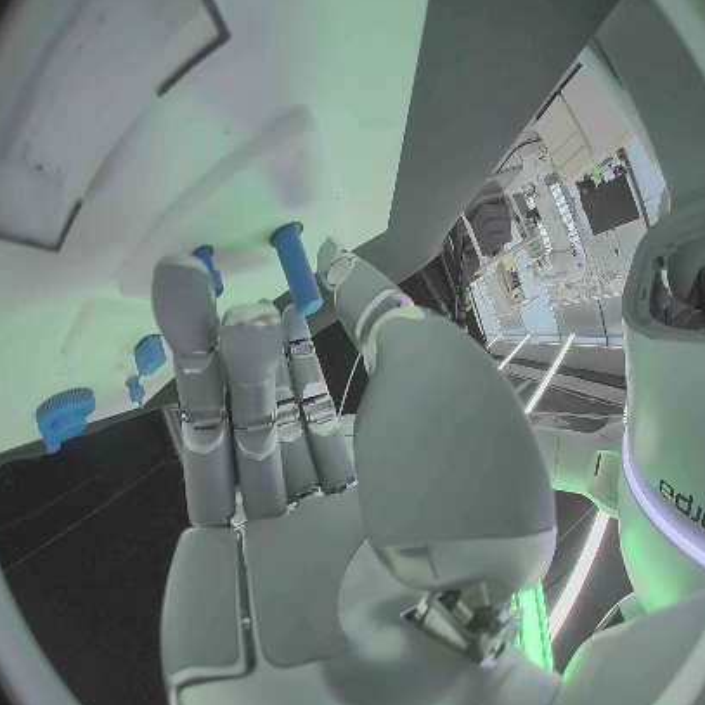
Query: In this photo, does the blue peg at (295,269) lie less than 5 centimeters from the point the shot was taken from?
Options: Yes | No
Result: No
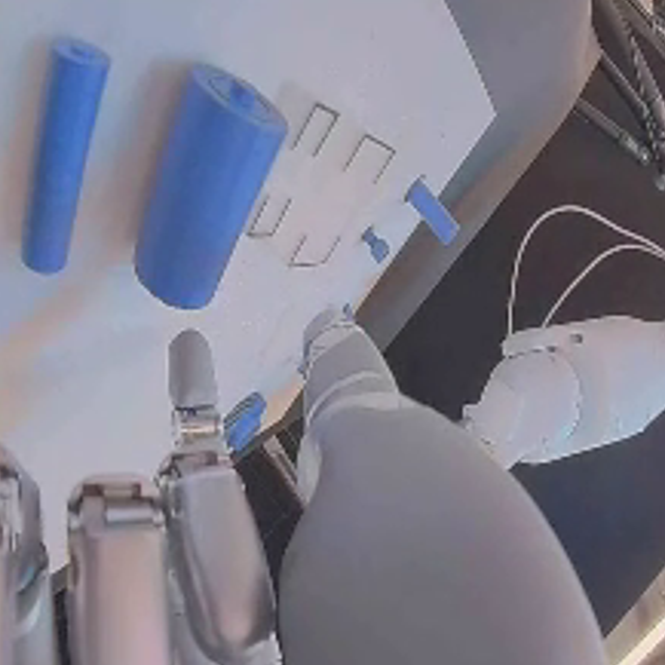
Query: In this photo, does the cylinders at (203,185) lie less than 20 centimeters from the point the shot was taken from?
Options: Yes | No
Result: Yes
